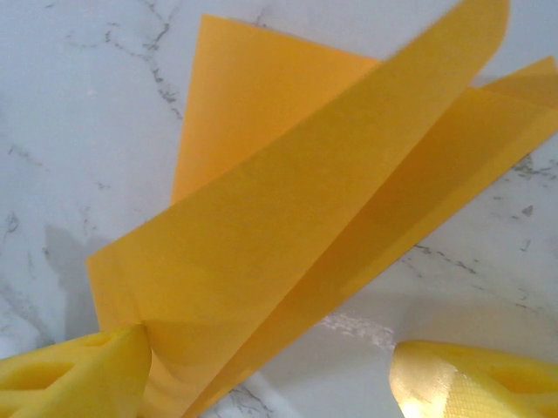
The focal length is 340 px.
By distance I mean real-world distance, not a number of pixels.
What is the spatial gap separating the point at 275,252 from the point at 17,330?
18.5 cm

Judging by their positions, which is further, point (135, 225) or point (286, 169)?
point (135, 225)

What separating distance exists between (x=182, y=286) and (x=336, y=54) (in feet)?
0.22

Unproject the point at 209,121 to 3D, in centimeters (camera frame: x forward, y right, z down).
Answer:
(9.5, -1.9, -2.5)

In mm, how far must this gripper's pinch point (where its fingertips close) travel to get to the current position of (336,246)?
32

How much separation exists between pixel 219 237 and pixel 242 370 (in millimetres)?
56

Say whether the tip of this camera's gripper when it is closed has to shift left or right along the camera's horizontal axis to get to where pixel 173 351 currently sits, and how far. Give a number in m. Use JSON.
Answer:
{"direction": "left", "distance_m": 0.031}

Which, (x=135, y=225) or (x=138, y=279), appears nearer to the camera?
(x=138, y=279)

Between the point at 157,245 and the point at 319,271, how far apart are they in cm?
4.2

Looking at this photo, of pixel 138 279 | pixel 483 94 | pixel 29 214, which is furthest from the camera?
pixel 29 214

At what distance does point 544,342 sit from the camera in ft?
0.24

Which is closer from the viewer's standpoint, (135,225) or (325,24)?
(325,24)

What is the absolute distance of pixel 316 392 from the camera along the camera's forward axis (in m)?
0.10

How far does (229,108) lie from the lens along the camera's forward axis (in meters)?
0.09

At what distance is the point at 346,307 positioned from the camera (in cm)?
9.2

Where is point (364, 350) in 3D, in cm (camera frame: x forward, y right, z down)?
(9.3, 2.3, 3.8)

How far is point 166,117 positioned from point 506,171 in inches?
3.56

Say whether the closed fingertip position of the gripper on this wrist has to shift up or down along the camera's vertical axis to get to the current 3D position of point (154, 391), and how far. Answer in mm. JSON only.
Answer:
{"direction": "down", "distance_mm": 25}

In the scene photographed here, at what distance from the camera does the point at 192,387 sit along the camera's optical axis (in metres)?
0.11

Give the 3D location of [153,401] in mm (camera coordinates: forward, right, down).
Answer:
(119, -44, 67)

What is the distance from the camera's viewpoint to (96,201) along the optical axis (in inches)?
5.07

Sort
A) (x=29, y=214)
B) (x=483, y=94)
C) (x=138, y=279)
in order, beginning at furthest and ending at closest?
(x=29, y=214), (x=138, y=279), (x=483, y=94)

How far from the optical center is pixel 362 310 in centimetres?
9.0

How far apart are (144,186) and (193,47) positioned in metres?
0.05

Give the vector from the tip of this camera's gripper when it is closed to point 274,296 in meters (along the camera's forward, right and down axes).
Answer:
(-0.011, -0.002, -0.016)

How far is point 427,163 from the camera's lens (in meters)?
0.07

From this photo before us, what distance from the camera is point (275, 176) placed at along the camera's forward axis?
71 mm
